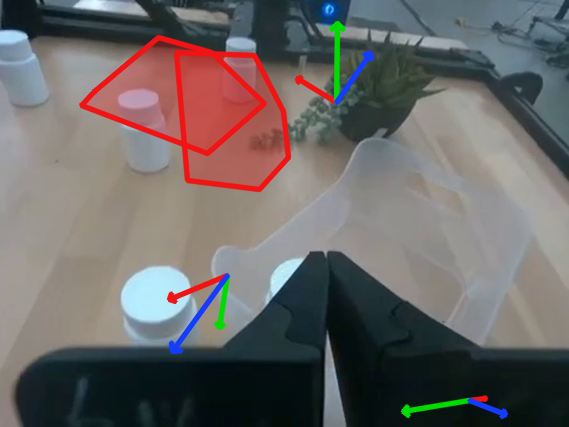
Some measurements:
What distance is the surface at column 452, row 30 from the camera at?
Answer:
roughly 332.2cm
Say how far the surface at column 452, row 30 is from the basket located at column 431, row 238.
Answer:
roughly 363.1cm
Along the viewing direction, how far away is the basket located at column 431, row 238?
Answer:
roughly 35.8cm
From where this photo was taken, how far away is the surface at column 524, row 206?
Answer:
roughly 40.8cm
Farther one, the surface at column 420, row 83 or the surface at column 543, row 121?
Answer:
the surface at column 543, row 121
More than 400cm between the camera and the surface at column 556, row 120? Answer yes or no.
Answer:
no
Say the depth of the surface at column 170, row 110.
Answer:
roughly 46.5cm
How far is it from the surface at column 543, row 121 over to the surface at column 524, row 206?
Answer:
roughly 18.4cm
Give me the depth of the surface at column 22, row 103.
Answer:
roughly 43.4cm
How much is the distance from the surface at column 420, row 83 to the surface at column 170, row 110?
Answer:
roughly 28.5cm
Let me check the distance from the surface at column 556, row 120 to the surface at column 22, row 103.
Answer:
roughly 316.4cm
